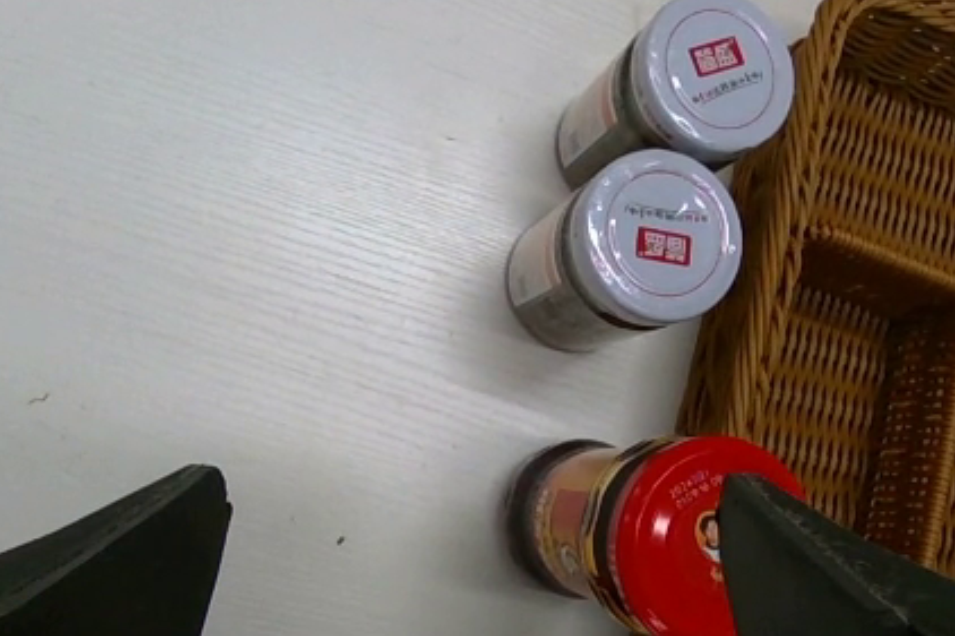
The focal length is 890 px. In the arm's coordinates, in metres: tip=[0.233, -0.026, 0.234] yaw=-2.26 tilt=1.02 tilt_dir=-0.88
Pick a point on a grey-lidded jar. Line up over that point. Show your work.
Grey-lidded jar: pixel (639, 256)
Where the gripper would land: (324, 487)
Error right in the picture ≈ 0.094 m
Error up in the picture ≈ 0.079 m
Picture right, in the arm's axes = (cos(yaw), sin(yaw)) = (cos(-2.26), sin(-2.26)) = (-0.636, -0.772)
Picture up, in the arm's axes = (-sin(yaw), cos(yaw)) = (0.772, -0.636)
Move = error right × picture right + error up × picture up = 0.094 × (-0.636, -0.772) + 0.079 × (0.772, -0.636) = (0.001, -0.123) m
Goal = tip + move = (0.233, -0.026) + (0.001, -0.123) = (0.234, -0.149) m
Length of the move = √(0.001² + (-0.123)²) = 0.123 m
Lined up already (within 0.02 m)? 0.123 ≥ 0.02, so no
